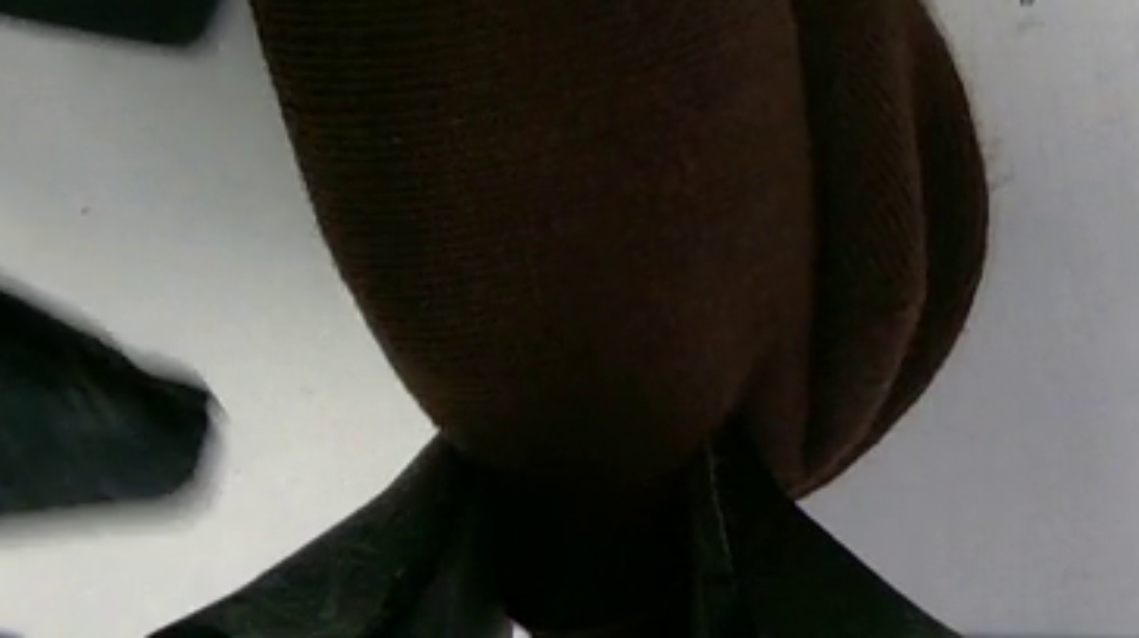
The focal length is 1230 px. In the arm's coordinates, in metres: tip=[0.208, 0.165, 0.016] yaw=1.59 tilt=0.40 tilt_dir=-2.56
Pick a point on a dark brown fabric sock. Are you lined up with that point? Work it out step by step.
Dark brown fabric sock: at (630, 126)
Spot straight below the gripper: (622, 366)
Gap right in the image ≈ 0.010 m
Gap up in the image ≈ 0.051 m
Image right, in the arm's axes = (cos(yaw), sin(yaw)) = (cos(1.59), sin(1.59)) = (-0.019, 1.000)
Image up, in the arm's axes = (-sin(yaw), cos(yaw)) = (-1.000, -0.019)
Move = gap right × image right + gap up × image up = 0.010 × (-0.019, 1.000) + 0.051 × (-1.000, -0.019) = (-0.051, 0.009) m
New position = tip + move = (0.208, 0.165) + (-0.051, 0.009) = (0.157, 0.174) m
Distance to move = √((-0.051)² + 0.009²) = 0.052 m
Lined up (within 0.02 m)? 0.052 ≥ 0.02, so no
